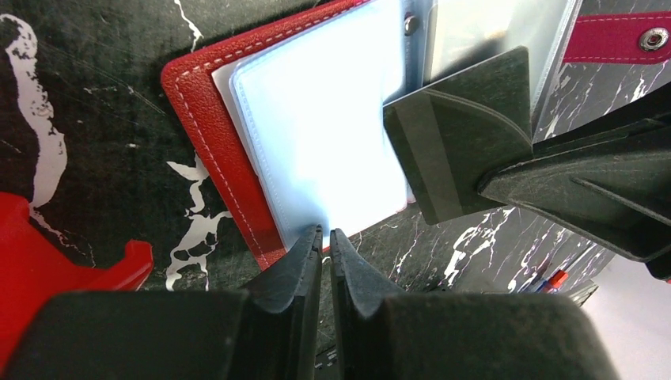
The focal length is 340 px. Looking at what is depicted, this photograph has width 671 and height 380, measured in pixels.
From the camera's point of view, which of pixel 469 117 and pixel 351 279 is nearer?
pixel 351 279

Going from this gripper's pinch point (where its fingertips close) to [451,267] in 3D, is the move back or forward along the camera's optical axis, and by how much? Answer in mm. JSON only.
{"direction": "forward", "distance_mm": 111}

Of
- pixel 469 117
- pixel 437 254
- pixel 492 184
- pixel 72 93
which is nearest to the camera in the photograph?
pixel 72 93

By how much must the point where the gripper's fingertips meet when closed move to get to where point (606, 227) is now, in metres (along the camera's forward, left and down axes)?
(0.008, -0.131, -0.002)

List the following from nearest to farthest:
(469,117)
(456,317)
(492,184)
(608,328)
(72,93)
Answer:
1. (456,317)
2. (72,93)
3. (469,117)
4. (492,184)
5. (608,328)

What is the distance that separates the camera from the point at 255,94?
0.096 m

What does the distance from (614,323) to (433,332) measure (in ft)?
2.773

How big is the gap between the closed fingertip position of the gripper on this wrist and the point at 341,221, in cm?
1.0

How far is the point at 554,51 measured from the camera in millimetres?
132

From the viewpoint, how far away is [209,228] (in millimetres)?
126

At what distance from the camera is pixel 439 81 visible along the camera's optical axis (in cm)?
12.2

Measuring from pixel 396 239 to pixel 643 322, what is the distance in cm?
69.5

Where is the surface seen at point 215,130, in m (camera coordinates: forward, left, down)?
(0.099, 0.033, -0.018)

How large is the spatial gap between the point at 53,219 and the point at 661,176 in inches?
8.49

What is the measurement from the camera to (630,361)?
629 millimetres

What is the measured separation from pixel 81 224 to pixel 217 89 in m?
0.059

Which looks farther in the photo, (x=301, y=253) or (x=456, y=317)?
(x=301, y=253)

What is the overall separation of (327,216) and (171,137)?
0.225 feet

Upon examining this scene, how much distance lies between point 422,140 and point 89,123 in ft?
0.373

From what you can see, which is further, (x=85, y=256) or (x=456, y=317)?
(x=85, y=256)

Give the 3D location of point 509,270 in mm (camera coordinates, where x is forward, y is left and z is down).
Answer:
(339, -180, 77)

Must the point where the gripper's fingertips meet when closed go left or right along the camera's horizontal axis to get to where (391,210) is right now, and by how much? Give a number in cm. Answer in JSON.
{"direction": "right", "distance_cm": 3.2}

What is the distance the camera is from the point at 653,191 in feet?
0.462

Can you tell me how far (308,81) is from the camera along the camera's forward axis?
0.103 meters

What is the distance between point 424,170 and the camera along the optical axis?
153mm

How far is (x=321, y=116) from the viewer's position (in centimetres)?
11.3

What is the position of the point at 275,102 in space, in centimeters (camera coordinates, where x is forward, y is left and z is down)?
(10.1, 1.6, -2.7)
